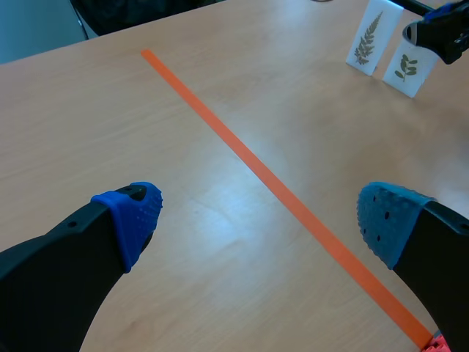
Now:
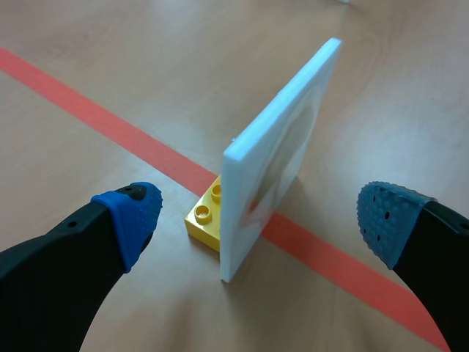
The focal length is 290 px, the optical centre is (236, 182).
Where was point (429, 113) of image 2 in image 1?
[435, 189]
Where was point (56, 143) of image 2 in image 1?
[212, 151]
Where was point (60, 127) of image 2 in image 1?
[215, 143]
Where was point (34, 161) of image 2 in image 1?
[201, 158]
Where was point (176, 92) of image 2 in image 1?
[278, 138]
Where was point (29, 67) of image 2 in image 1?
[203, 106]
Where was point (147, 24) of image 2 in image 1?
[271, 91]
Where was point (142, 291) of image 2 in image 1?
[241, 232]
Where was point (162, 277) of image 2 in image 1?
[251, 229]
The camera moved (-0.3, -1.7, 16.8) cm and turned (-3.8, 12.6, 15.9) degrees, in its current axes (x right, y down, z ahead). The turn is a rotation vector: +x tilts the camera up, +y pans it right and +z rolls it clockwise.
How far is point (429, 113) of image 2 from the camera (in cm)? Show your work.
In image 1: (435, 189)
Lens distortion: small
With the camera's turn undone = (435, 189) rotated by (3.8, -12.6, -15.9) degrees = (346, 129)
Parallax in x = 346 − 429 = -83 px
Pixels from centre = 346 − 236 = 110 px
Depth = (focal length × move right − pixels from centre × move ahead) / parallax = (290 × (-0.3) − 110 × 16.8) / (-83) = (-87 − 1848) / (-83) = -1935 / (-83) = 23.3 cm
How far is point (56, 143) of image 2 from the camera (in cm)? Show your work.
In image 1: (212, 151)
Lens distortion: small
With the camera's turn undone = (212, 151) rotated by (3.8, -12.6, -15.9) degrees = (135, 147)
Parallax in x = 135 − 56 = 79 px
Pixels from centre = 135 − 236 = -101 px
Depth = (focal length × move right − pixels from centre × move ahead) / parallax = (290 × (-0.3) − (-101) × 16.8) / 79 = (-87 − (-1696.8)) / 79 = 1609.8 / 79 = 20.4 cm
